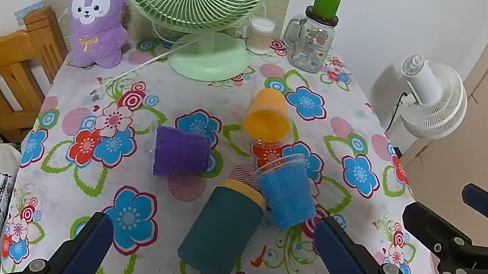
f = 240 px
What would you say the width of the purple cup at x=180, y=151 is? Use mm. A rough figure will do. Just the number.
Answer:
72
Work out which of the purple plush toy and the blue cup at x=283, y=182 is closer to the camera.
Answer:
blue cup
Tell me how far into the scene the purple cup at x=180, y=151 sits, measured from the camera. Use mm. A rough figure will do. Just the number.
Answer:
305
